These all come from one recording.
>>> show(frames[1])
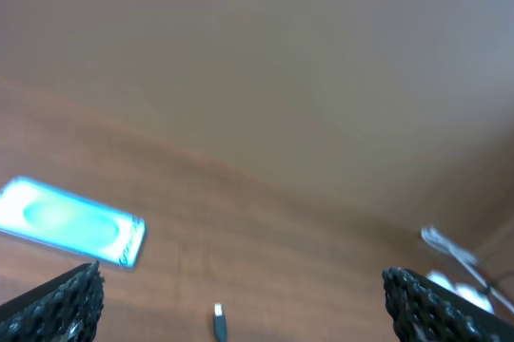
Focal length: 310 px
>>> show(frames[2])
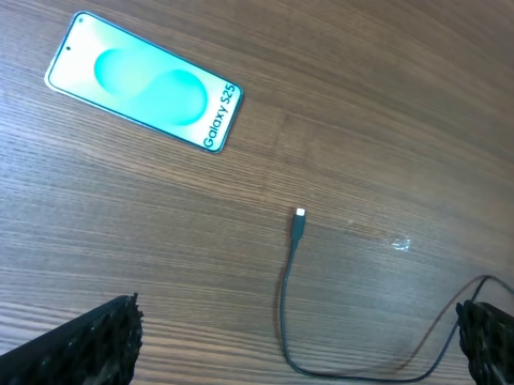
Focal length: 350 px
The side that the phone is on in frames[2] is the left.
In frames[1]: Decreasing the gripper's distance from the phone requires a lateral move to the left.
